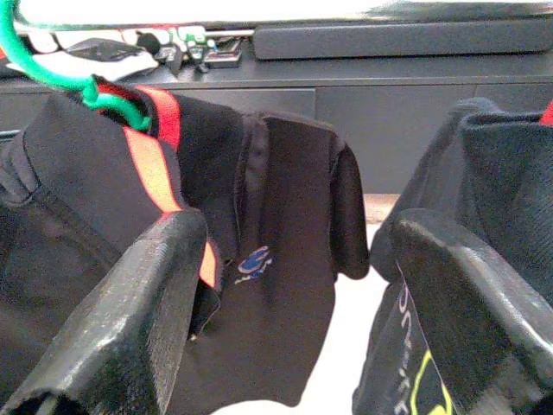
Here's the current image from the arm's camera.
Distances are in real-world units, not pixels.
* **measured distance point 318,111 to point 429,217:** 78.8 centimetres
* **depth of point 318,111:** 84.1 centimetres
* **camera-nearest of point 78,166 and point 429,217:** point 429,217
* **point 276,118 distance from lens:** 28.0 centimetres
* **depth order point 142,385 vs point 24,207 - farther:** point 24,207
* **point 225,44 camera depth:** 97.1 centimetres
